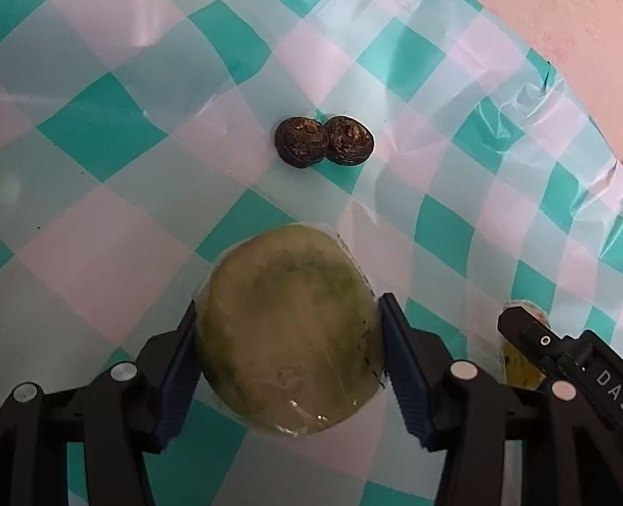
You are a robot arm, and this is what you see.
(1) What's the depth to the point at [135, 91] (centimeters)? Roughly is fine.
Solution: About 17 cm.
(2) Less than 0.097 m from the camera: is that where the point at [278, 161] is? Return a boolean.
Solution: False
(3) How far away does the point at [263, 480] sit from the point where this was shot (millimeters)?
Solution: About 113 mm.
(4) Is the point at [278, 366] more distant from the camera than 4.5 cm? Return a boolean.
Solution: True
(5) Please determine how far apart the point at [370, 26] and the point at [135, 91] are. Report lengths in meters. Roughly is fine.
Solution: About 0.20 m.
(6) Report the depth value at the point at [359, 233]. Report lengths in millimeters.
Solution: About 226 mm.
